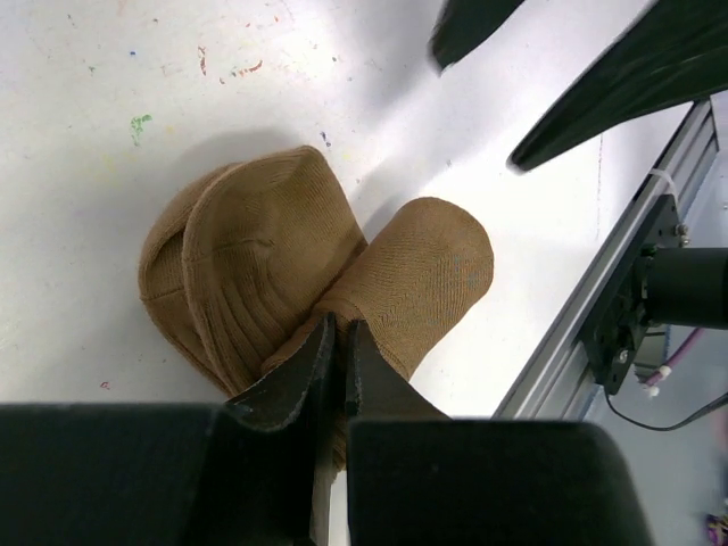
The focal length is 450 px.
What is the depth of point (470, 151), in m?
0.236
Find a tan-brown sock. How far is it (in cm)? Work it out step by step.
Position in the image: (246, 249)
Edge pixels: (173, 342), (322, 157)
Size in pixels = √((322 - 173)² + (342 - 157)²) = 238 px
Real size ≈ 7.7 cm
Distance from the camera = focal length × real size / size in pixels = 450 × 7.7 / 238 = 14.6 cm
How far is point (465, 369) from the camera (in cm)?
23.9
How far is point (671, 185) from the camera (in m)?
0.426
